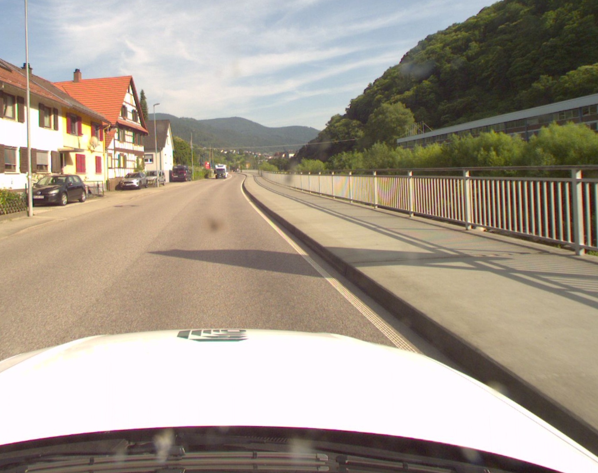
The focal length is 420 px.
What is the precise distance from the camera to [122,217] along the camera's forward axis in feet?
46.5

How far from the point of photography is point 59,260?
22.9ft

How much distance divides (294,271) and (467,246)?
283 centimetres

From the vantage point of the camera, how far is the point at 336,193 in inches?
714

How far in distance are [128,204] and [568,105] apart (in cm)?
7898

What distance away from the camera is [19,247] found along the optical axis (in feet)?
26.7

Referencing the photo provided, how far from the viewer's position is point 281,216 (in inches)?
504

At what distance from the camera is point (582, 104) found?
7452 centimetres

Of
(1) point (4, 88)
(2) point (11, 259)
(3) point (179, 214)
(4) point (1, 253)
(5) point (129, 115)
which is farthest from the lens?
(5) point (129, 115)

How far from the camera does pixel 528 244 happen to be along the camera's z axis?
763 centimetres

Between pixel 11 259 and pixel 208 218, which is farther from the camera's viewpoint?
pixel 208 218

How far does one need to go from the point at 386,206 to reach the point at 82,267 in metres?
8.91

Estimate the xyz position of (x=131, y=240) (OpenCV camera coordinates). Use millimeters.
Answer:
(-3871, 139, 9306)

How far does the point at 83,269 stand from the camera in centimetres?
643

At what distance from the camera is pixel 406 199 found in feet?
38.4

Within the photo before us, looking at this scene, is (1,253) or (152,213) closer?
(1,253)

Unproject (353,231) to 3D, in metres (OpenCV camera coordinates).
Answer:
(1.06, -0.15, 9.51)

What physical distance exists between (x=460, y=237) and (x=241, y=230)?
5.14 metres

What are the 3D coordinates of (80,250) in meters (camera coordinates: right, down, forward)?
(-4.44, 0.34, 7.99)

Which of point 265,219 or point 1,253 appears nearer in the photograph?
point 1,253

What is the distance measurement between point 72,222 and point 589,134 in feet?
160

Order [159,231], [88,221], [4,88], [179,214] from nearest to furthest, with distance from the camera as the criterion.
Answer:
[159,231], [88,221], [179,214], [4,88]

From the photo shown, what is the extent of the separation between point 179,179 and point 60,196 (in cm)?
4346
